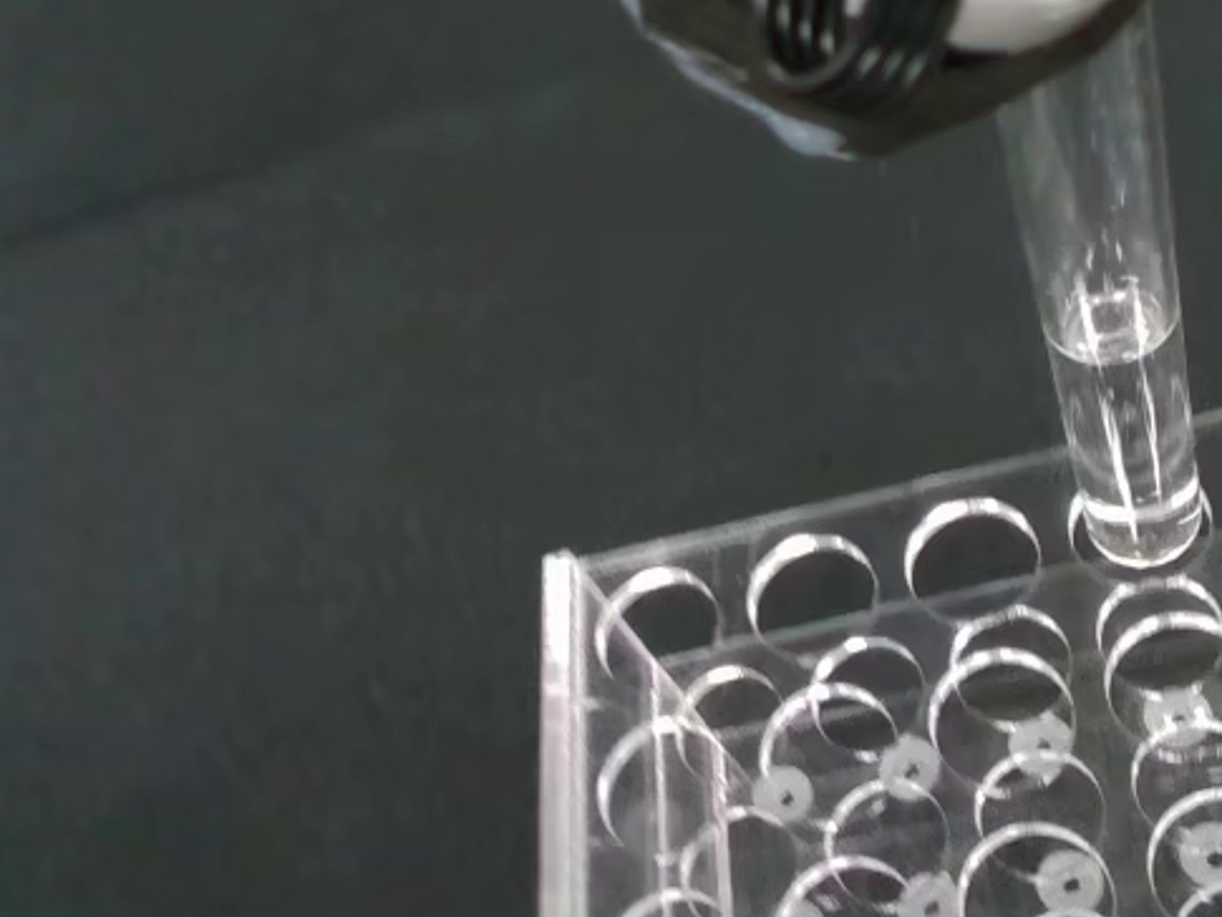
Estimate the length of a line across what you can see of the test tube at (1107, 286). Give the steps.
Real span ~ 1.6 cm
Edge pixels: (1034, 294), (1177, 279)
Apparent span = sqrt((1177 - 1034)**2 + (294 - 279)**2) = 144 px
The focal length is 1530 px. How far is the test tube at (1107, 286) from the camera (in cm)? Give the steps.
Depth = focal length * real span / apparent span = 1530 * 1.6 / 144 = 17.0 cm
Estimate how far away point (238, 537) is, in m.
0.361
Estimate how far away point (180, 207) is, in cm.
43.6
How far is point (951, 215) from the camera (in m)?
0.352
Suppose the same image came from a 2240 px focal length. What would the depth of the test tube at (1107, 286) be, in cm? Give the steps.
Depth = focal length * real span / apparent span = 2240 * 1.6 / 144 = 24.9 cm
